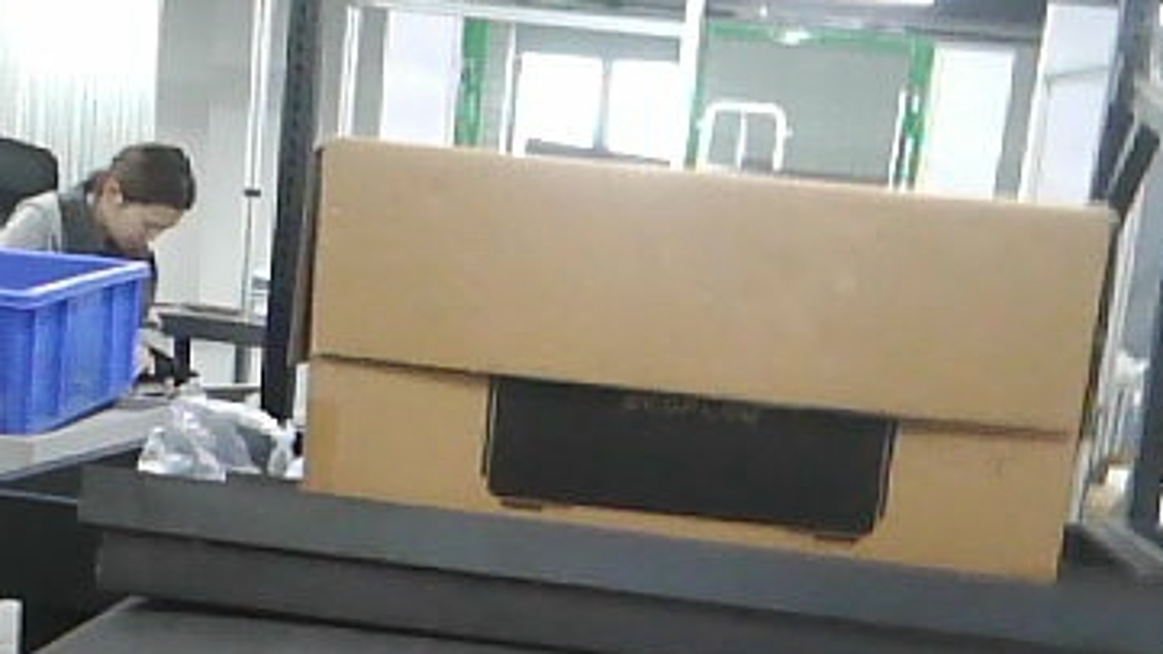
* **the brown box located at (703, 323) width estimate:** 21 cm
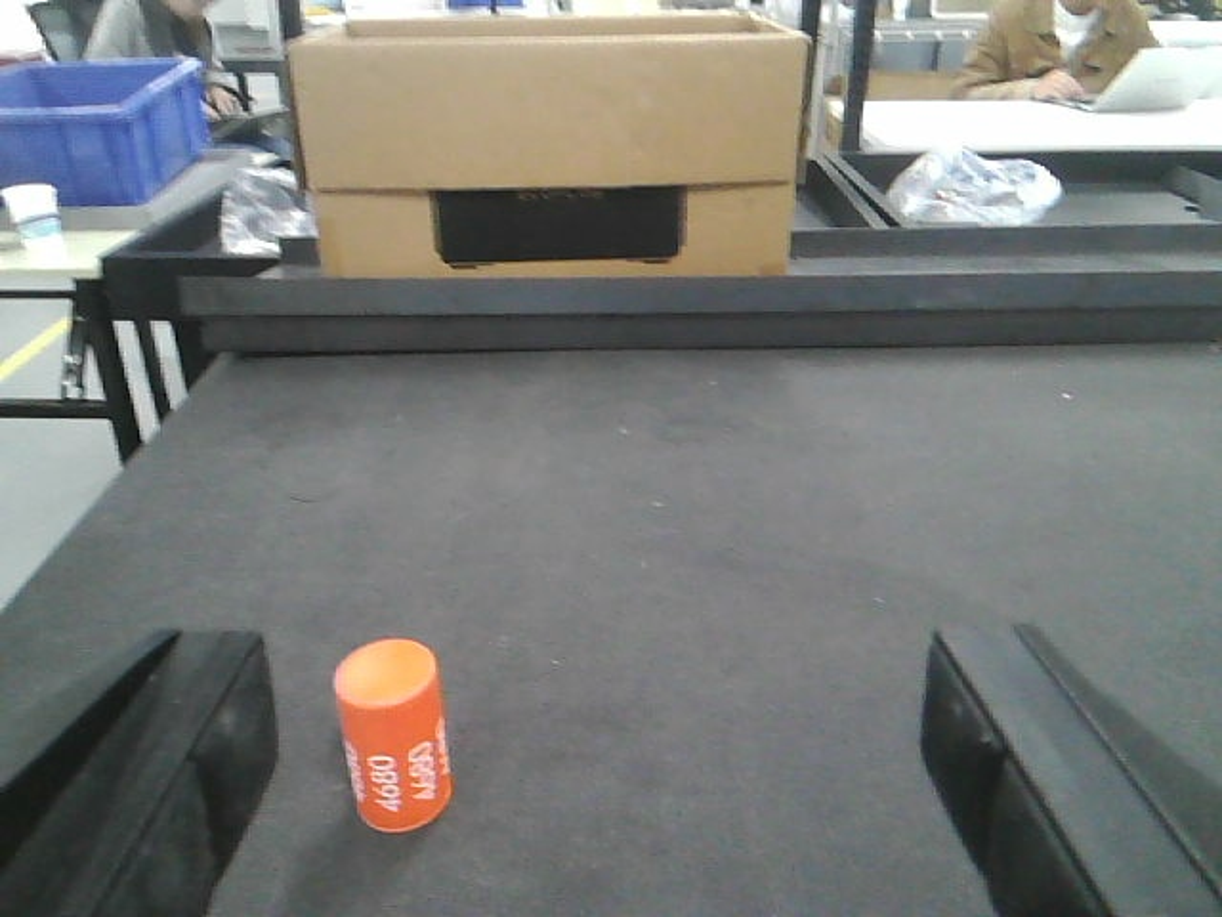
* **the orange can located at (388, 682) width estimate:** 4 cm
